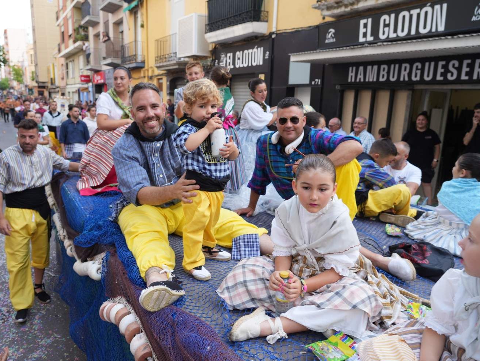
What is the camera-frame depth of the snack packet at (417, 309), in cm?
219.3
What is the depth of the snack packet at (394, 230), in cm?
373.8
